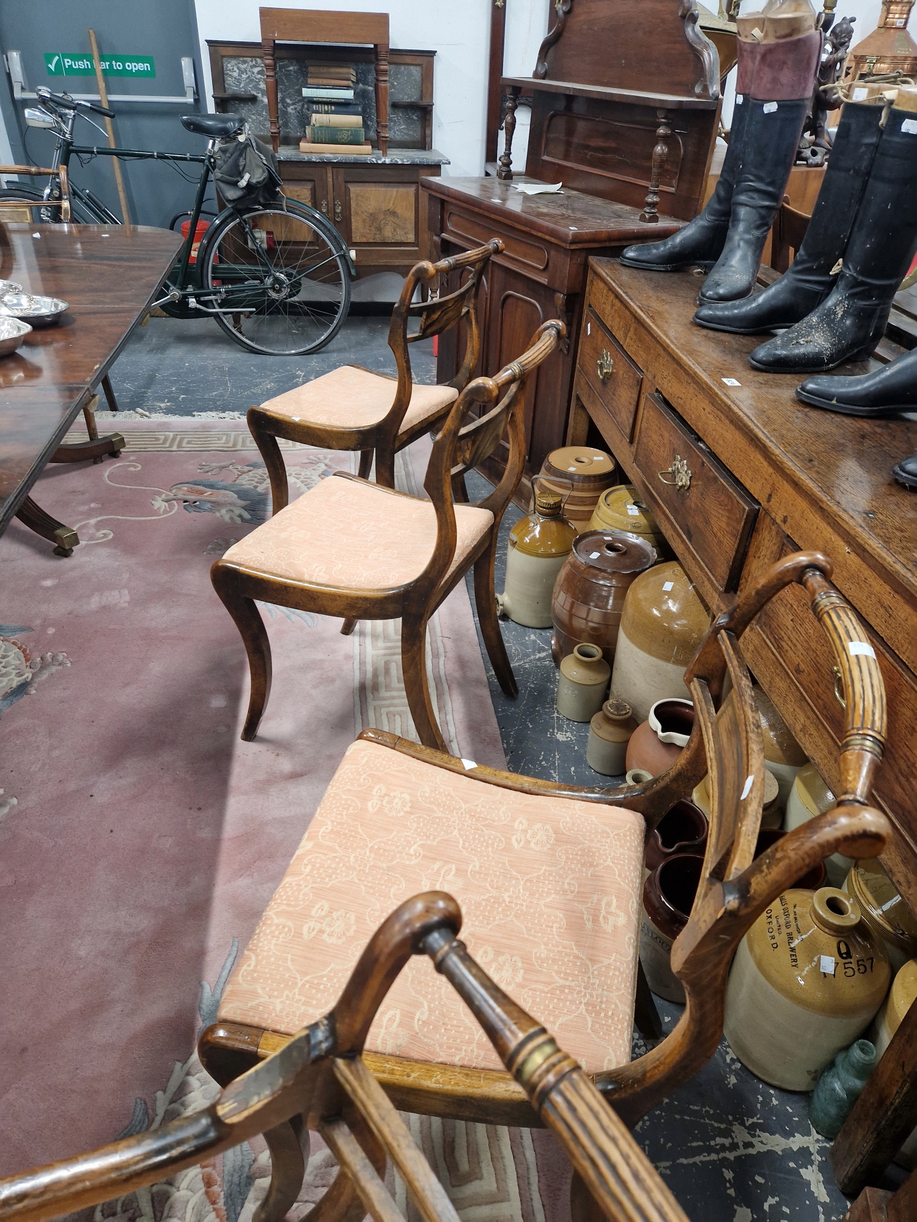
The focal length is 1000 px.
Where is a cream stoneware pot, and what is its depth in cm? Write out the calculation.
Location: (803, 985)
Edges: (764, 1080), (842, 892)
Size in pixels = √((842 − 764)² + (1080 − 892)²) = 204 px
True size ≈ 27.8 cm
Depth = focal length × true size ÷ size in pixels = 1000 × 27.8 ÷ 204 = 136.3 cm
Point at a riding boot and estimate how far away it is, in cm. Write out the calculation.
Location: (719, 201)
Edges: (672, 270), (758, 43)
Size in pixels = √((758 − 672)² + (270 − 43)²) = 243 px
True size ≈ 48.8 cm
Depth = focal length × true size ÷ size in pixels = 1000 × 48.8 ÷ 243 = 200.8 cm
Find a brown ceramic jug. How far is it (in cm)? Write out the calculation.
Location: (595, 590)
Edges: (559, 665), (622, 531)
Size in pixels = √((622 − 559)² + (665 − 531)²) = 148 px
True size ≈ 29.4 cm
Depth = focal length × true size ÷ size in pixels = 1000 × 29.4 ÷ 148 = 198.6 cm
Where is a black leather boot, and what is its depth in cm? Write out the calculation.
Location: (817, 238)
Edges: (753, 333), (880, 106)
Size in pixels = √((880 − 753)² + (333 − 106)²) = 260 px
True size ≈ 40.0 cm
Depth = focal length × true size ÷ size in pixels = 1000 × 40.0 ÷ 260 = 153.8 cm
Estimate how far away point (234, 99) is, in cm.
397.7
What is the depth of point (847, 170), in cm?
147.4
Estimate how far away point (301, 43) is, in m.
3.800
